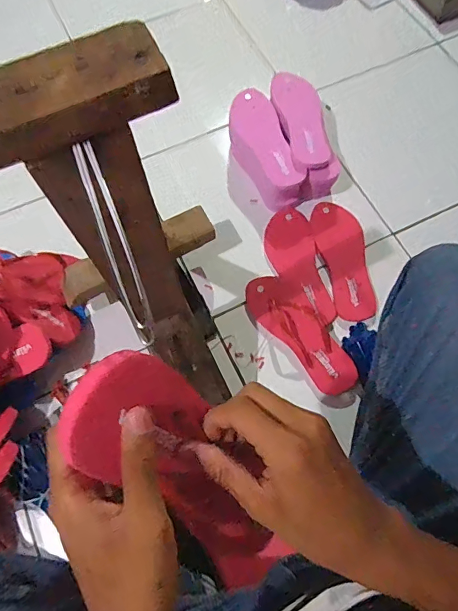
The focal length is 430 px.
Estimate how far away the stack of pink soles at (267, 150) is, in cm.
87.1
